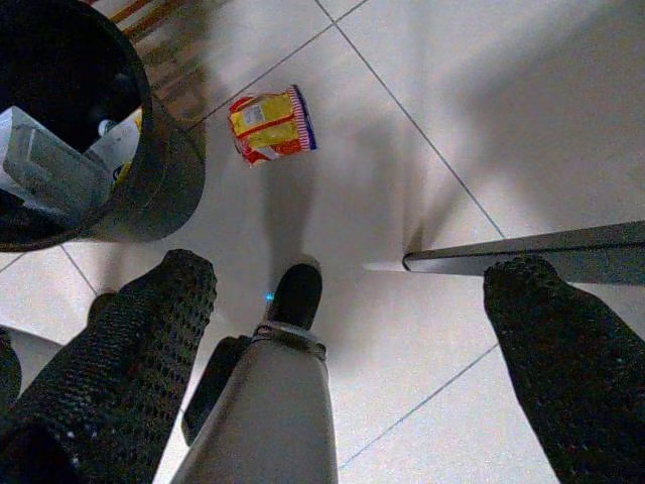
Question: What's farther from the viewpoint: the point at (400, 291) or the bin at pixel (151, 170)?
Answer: the point at (400, 291)

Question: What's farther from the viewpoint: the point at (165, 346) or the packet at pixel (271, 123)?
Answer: the packet at pixel (271, 123)

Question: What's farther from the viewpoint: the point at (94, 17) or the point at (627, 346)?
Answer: the point at (94, 17)

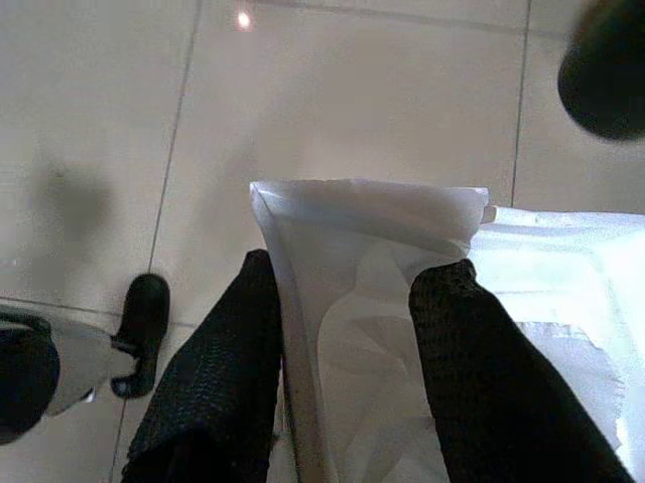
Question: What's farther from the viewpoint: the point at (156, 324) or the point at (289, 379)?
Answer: the point at (156, 324)

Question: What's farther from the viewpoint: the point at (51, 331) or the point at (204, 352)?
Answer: the point at (51, 331)

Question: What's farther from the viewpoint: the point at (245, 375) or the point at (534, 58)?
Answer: the point at (534, 58)

